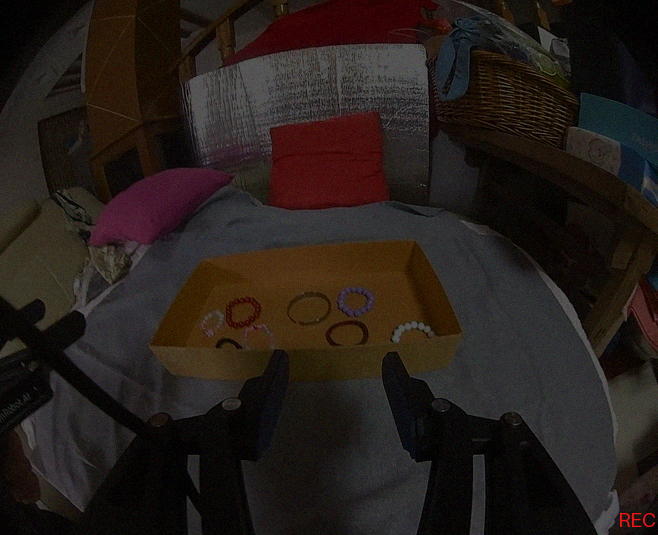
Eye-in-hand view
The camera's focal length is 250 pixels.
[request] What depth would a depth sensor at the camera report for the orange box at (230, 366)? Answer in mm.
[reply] 258 mm
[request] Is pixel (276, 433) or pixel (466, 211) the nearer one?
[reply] Pixel (276, 433)
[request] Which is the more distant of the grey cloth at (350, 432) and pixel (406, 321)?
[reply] Pixel (406, 321)
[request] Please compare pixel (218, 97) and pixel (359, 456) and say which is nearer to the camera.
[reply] Pixel (359, 456)
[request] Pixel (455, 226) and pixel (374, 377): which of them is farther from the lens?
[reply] Pixel (455, 226)
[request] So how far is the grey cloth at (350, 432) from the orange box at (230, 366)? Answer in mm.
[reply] 147 mm
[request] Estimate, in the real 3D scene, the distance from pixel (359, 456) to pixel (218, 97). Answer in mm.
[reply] 1177 mm
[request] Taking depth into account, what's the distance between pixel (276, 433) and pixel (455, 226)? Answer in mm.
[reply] 566 mm
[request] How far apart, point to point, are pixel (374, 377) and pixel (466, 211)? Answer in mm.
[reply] 1021 mm
